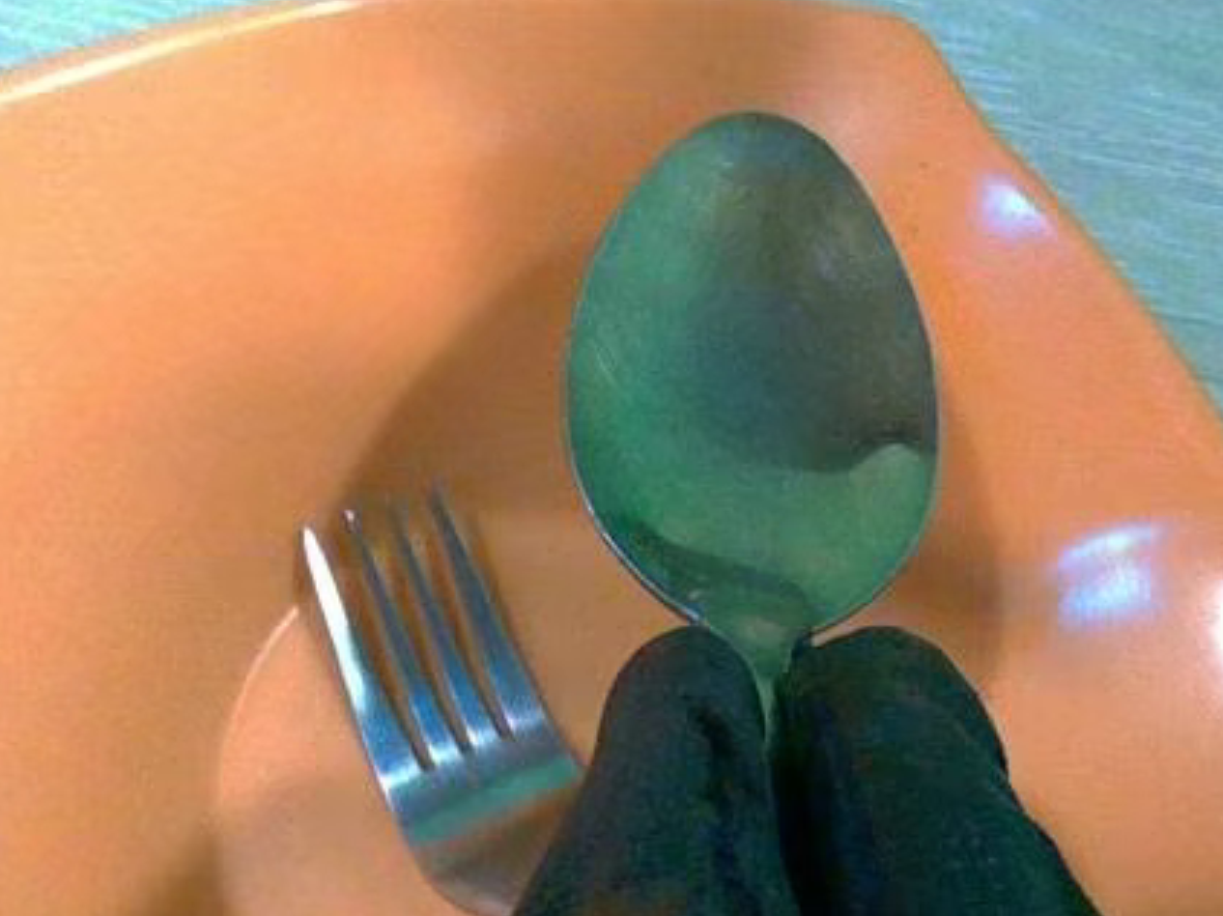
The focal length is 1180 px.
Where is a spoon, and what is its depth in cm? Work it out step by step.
Position in the image: (749, 369)
Opposite edges: (606, 235), (913, 542)
Size in pixels = √((913 − 606)² + (542 − 235)²) = 434 px
Physical size ≈ 4.7 cm
Distance = focal length × physical size ÷ size in pixels = 1180 × 4.7 ÷ 434 = 12.8 cm
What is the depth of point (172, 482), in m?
0.145
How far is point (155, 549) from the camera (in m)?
0.146
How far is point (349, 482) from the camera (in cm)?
15.9
